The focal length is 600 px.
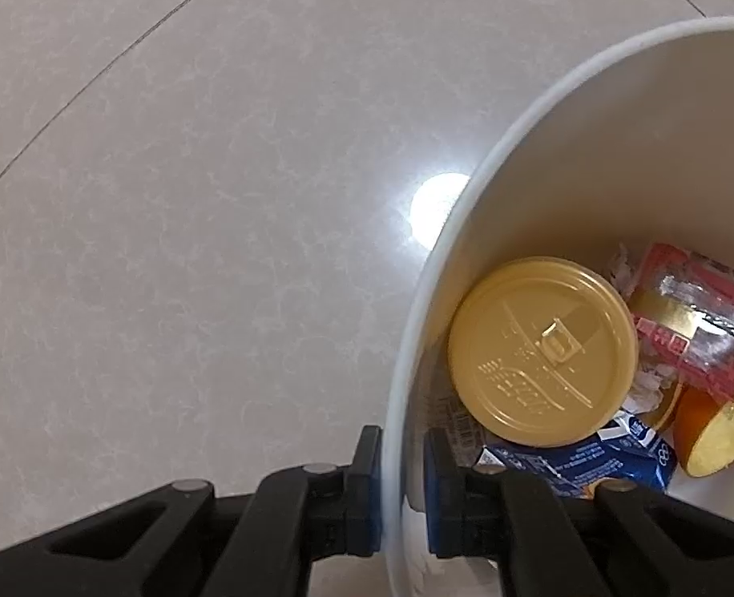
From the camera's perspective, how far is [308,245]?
15.71 inches

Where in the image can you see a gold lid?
[542,351]

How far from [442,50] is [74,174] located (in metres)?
0.293

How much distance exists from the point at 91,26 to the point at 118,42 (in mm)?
39

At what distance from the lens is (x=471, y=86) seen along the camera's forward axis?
40.7 cm

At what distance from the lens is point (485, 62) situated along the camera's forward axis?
0.409 metres

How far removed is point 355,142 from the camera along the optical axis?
40.6cm

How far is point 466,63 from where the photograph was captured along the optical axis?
409 mm

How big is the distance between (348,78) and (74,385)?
29.7cm

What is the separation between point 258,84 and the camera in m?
0.416

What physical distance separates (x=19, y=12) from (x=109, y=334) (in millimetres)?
326

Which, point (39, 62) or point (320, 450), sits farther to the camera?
point (39, 62)

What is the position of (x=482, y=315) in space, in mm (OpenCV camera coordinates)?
(40, 6, 208)

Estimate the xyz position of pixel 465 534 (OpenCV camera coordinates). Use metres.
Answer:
(0.017, 0.041, 0.098)

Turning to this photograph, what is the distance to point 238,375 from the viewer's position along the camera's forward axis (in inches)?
15.40

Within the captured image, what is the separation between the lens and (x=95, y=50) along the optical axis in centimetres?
43.0
